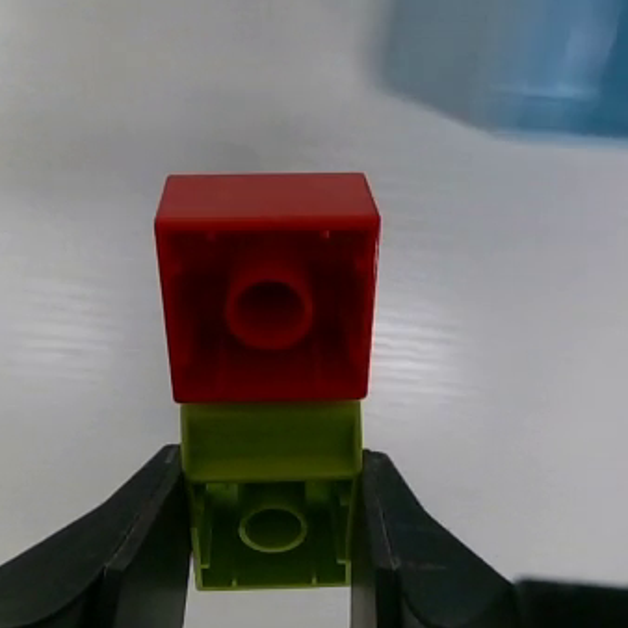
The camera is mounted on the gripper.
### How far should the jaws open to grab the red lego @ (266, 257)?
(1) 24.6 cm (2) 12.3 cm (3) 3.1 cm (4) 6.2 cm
(3) 3.1 cm

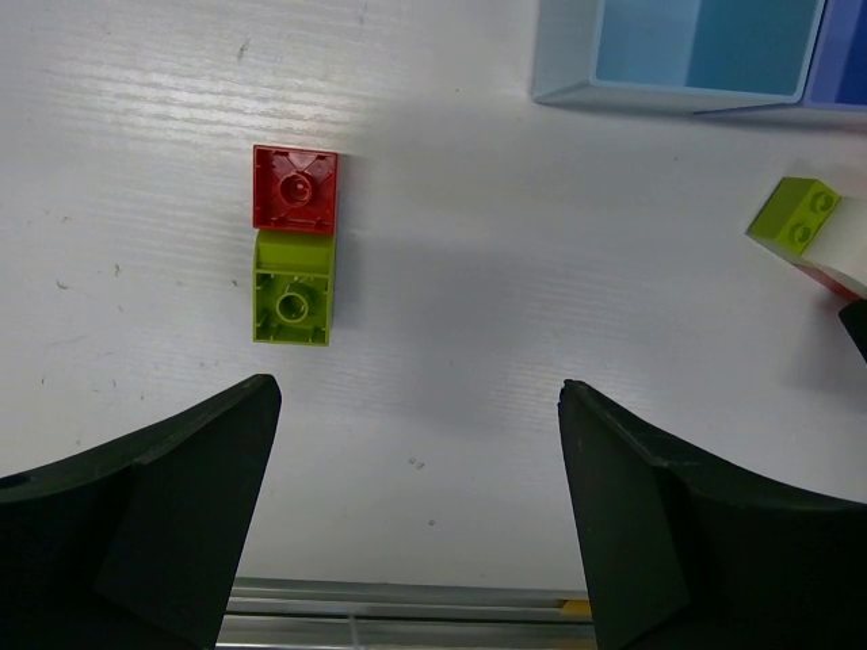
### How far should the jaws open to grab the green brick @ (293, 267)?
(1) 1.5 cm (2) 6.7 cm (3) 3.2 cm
(3) 3.2 cm

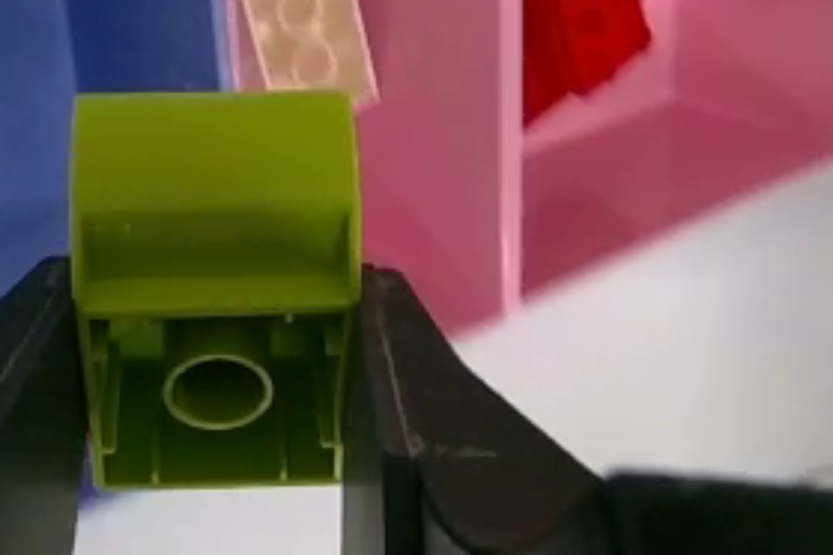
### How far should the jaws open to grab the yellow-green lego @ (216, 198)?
3.1 cm

